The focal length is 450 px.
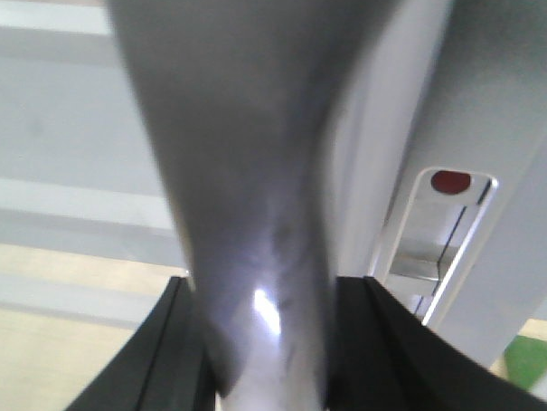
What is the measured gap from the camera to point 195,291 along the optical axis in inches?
2.66

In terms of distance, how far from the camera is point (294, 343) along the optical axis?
0.076 meters

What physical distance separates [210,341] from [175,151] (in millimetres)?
39

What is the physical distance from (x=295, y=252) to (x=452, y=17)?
3.46 inches

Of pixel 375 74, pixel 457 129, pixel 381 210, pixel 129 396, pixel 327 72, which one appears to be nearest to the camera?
pixel 327 72

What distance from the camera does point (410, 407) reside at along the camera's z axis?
6.7 cm

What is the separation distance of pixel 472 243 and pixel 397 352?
0.328ft

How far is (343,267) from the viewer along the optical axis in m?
0.170

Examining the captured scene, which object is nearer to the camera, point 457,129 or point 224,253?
point 224,253

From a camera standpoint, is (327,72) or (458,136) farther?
(458,136)

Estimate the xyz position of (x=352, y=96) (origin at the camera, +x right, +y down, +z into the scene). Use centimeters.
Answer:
(1.7, -2.3, 9.5)

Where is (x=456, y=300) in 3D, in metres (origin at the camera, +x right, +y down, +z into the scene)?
(0.073, 0.038, 0.184)

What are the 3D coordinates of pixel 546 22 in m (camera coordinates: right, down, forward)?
(0.067, -0.045, 0.110)

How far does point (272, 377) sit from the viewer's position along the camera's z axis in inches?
3.22

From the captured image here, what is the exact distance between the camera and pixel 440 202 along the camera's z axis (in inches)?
6.16

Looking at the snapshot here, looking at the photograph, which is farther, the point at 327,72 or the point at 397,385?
the point at 397,385

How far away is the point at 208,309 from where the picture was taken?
6.8 cm

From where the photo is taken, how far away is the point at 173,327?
8.4 cm

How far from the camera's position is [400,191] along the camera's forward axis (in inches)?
6.32

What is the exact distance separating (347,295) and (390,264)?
96mm

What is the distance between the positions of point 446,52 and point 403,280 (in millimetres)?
97

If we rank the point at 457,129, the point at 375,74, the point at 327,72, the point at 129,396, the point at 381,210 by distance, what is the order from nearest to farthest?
the point at 327,72
the point at 129,396
the point at 375,74
the point at 457,129
the point at 381,210

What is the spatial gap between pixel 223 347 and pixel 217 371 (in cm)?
1.0
